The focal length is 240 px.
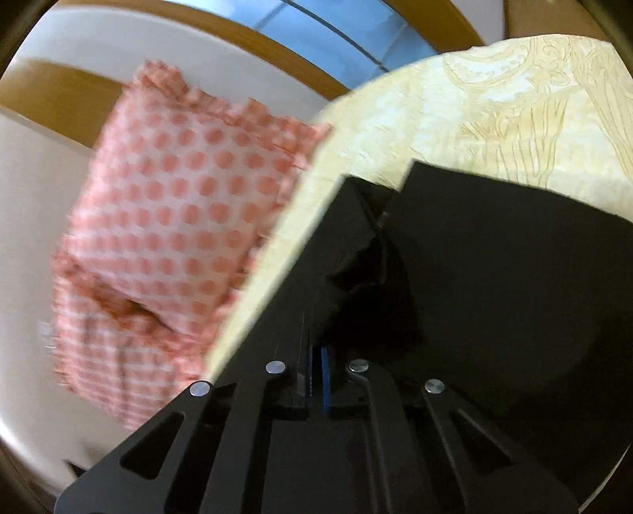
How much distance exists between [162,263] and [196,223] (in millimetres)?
87

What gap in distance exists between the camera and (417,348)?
0.319 feet

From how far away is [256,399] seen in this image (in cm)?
6.2

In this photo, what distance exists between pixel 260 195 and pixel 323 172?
0.351 feet

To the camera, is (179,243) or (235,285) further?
(235,285)

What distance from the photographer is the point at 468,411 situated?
0.169 feet

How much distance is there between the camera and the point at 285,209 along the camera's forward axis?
32.6 cm

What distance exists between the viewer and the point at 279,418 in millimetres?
65

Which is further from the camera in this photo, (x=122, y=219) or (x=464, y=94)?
(x=122, y=219)

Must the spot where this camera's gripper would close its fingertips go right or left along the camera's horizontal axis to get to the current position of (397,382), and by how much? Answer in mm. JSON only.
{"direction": "right", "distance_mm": 26}

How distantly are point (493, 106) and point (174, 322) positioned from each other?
1.683 feet

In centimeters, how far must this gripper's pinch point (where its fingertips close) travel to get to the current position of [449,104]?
18.4

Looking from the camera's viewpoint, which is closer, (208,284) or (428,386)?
(428,386)

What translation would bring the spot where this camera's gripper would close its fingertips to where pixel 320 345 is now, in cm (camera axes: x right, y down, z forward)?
(0.1, 0.1, -3.2)

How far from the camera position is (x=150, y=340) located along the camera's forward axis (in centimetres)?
41.1

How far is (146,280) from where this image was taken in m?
0.33

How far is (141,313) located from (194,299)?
0.757 feet

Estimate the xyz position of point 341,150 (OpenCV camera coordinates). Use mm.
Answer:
(29, -122, 259)

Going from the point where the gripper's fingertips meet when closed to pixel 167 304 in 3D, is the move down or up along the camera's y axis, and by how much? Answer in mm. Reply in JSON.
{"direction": "down", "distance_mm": 44}

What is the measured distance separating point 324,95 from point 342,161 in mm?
428

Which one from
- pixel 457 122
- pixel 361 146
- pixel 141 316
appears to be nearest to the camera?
pixel 457 122

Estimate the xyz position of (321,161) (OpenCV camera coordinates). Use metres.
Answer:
(0.007, -0.120, 0.291)

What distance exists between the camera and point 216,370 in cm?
31.7

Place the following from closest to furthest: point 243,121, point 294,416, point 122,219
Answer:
point 294,416 < point 122,219 < point 243,121

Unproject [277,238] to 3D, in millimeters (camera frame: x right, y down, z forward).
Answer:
(-48, -23, 304)

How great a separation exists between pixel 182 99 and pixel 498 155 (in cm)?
48.9

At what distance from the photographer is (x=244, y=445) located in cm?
4.4
